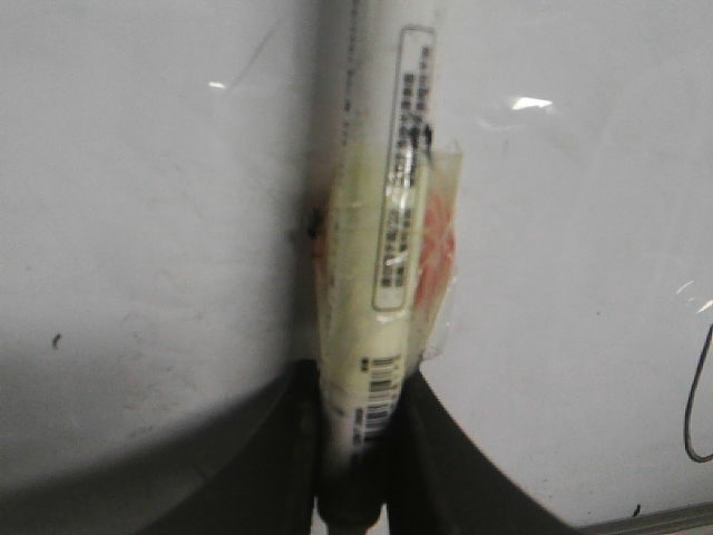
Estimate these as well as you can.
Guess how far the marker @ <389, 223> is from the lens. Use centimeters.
8.6cm
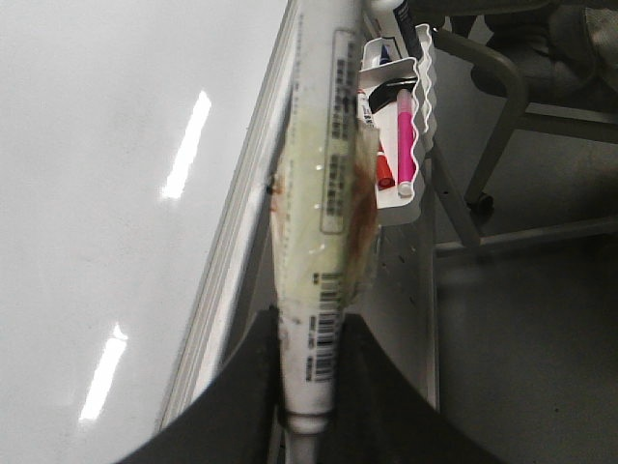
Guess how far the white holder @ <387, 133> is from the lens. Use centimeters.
47.4cm
